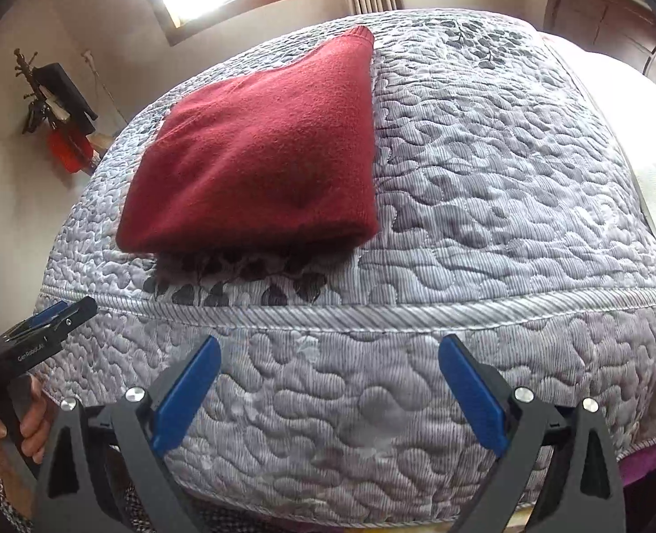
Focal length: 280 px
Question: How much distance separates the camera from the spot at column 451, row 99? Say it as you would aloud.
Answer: Twenty-two centimetres.

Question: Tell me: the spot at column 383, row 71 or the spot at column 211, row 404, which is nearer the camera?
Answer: The spot at column 211, row 404.

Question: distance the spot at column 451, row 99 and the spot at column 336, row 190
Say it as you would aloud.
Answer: Eighteen centimetres.

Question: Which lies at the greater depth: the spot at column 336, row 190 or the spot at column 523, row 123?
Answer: The spot at column 523, row 123.

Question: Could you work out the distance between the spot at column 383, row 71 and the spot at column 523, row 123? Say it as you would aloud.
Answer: Seventeen centimetres.

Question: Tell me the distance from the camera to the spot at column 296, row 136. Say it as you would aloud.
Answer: Seventeen centimetres.

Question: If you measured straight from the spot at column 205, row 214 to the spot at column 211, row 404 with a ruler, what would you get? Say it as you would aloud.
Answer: Fourteen centimetres.

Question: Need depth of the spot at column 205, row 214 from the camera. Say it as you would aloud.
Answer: Eighteen centimetres.

